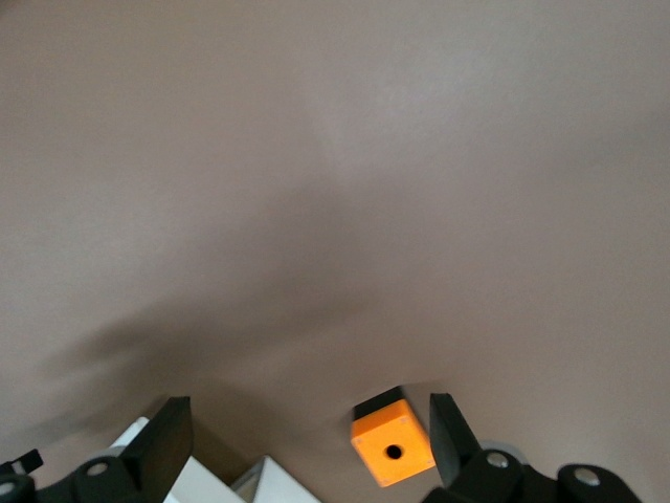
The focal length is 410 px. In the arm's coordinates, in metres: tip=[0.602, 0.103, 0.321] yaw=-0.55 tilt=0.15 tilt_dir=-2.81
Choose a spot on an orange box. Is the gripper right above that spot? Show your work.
Orange box: pixel (392, 450)
Where the gripper would land: (351, 241)
Gap right in the picture ≈ 0.049 m
Gap up in the picture ≈ -0.249 m
Picture right, in the arm's axes = (cos(yaw), sin(yaw)) = (cos(-0.55), sin(-0.55)) = (0.853, -0.523)
Picture up, in the arm's axes = (-sin(yaw), cos(yaw)) = (0.523, 0.853)
Move = gap right · picture right + gap up · picture up = 0.049 · (0.853, -0.523) + (-0.249) · (0.523, 0.853) = (-0.088, -0.238) m
Goal = tip + move = (0.602, 0.103) + (-0.088, -0.238) = (0.514, -0.135) m
Distance to move = √((-0.088)² + (-0.238)²) = 0.254 m
Lined up (within 0.02 m)? 0.254 ≥ 0.02, so no
